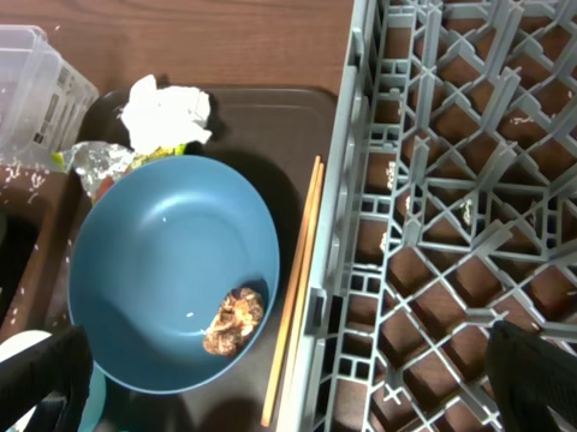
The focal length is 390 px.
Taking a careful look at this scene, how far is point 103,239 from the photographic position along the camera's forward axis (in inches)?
14.81

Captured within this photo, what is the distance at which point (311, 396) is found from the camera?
0.248 m

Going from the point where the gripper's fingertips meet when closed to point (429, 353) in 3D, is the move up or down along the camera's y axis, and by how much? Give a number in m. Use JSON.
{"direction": "down", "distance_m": 0.072}

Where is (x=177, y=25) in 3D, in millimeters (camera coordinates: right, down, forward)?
(-133, -228, 463)

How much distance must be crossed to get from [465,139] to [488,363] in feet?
0.884

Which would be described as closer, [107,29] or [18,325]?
[18,325]

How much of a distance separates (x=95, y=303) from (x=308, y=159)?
9.51 inches

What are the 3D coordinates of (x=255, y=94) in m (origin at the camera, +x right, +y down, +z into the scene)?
(-0.034, -0.127, 0.404)

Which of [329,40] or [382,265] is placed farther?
[329,40]

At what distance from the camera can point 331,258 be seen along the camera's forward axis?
27.3 centimetres

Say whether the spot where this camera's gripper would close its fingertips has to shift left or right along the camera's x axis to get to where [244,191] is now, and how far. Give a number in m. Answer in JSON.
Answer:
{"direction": "left", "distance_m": 0.038}

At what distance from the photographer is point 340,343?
311mm

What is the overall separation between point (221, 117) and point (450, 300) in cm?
28.1

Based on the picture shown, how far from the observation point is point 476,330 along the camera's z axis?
29.8cm

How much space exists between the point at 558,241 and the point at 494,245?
2.08 inches

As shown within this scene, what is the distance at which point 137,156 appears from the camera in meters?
0.409

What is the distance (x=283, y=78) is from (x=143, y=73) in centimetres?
17.5

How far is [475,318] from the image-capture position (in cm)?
29.2

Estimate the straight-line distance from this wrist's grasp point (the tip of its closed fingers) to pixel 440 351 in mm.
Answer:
232

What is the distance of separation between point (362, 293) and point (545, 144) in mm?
193

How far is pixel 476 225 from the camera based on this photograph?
311mm

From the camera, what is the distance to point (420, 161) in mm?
280

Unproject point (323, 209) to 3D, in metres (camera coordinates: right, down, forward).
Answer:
(0.023, -0.004, 0.256)

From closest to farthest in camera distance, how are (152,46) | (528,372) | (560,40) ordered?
(528,372) < (560,40) < (152,46)

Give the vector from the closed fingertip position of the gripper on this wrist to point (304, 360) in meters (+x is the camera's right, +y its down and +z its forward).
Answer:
(0.010, 0.053, 0.141)

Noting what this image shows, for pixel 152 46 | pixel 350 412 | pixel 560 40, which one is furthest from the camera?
pixel 152 46
